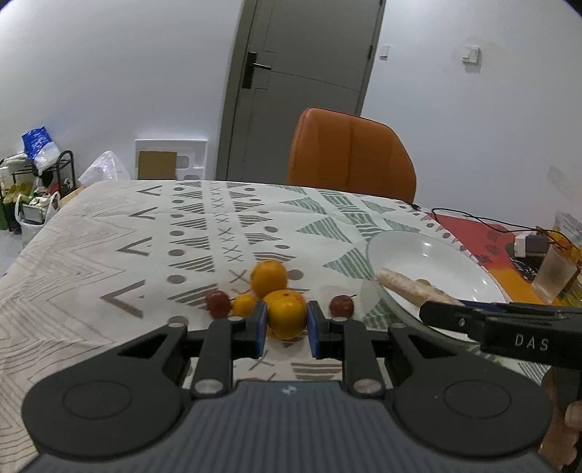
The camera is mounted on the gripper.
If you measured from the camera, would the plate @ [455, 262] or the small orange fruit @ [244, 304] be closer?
Looks like the small orange fruit.
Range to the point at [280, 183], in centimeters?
Maybe 179.1 cm.
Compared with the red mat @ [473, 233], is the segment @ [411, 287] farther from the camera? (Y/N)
N
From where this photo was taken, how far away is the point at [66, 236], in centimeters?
That's 26.1 cm.
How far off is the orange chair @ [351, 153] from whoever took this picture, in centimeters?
Roughly 81.5 cm from the viewpoint.
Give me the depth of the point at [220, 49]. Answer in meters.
Around 1.229 m.
